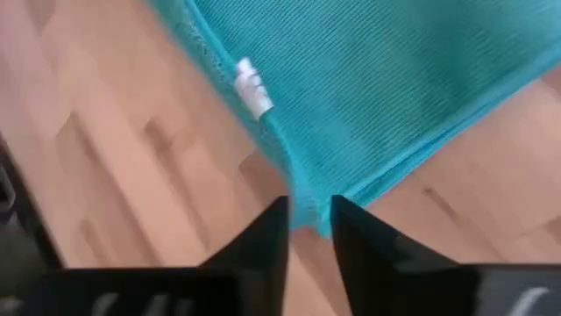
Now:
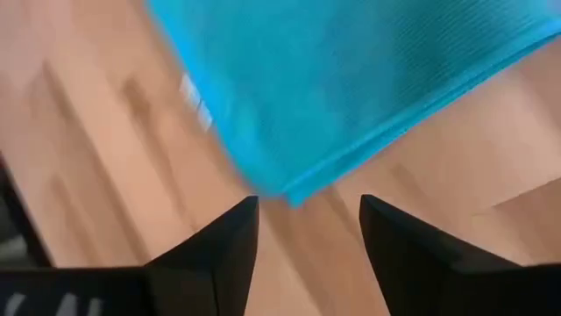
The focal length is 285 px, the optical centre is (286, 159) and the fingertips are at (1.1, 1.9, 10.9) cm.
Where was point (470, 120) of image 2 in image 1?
[498, 138]
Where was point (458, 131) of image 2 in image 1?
[486, 150]
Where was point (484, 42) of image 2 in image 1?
[504, 61]
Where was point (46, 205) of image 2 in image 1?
[77, 246]
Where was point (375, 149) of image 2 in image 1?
[402, 174]
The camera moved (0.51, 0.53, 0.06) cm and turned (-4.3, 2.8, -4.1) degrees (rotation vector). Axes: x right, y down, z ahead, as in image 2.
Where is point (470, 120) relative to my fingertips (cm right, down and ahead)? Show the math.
In image 1: (498, 138)
Lens distortion: small
With the camera's turn undone = (498, 138) rotated by (4.3, -2.8, 4.1) degrees = (480, 132)
Shift in y = 132 - 120 = 12 px
Pixels from centre = 132 - 159 = -27 px
Depth = (focal length × move down - pixels from centre × move ahead) / shift = (285 × 0.53 - (-27) × 0.06) / 12 = (151.05 - (-1.62)) / 12 = 152.67 / 12 = 12.7 cm
Right of the camera = (x - centre x) × depth / focal length = (470 - 286) × 12.7 / 285 = 8.2 cm
Down from the camera = (y - centre y) × depth / focal length = (120 - 159) × 12.7 / 285 = -1.7 cm
Offset = (right, down, depth) - fingertips = (8.2, -1.7, 12.7) - (1.1, 1.9, 10.9) = (7.1, -3.6, 1.8) cm
Would closing now pinch that exact spot? no
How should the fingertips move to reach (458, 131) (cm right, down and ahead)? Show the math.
In image 1: (486, 150)
Lens distortion: small
With the camera's turn undone = (486, 150) rotated by (4.3, -2.8, 4.1) degrees = (467, 143)
Shift in y = 143 - 131 = 12 px
Pixels from centre = 143 - 159 = -16 px
Depth = (focal length × move down - pixels from centre × move ahead) / shift = (285 × 0.53 - (-16) × 0.06) / 12 = (151.05 - (-0.96)) / 12 = 152.01 / 12 = 12.7 cm
Right of the camera = (x - centre x) × depth / focal length = (458 - 286) × 12.7 / 285 = 7.7 cm
Down from the camera = (y - centre y) × depth / focal length = (131 - 159) × 12.7 / 285 = -1.2 cm
Offset = (right, down, depth) - fingertips = (7.7, -1.2, 12.7) - (1.1, 1.9, 10.9) = (6.6, -3.1, 1.8) cm
Would closing now pinch that exact spot? no
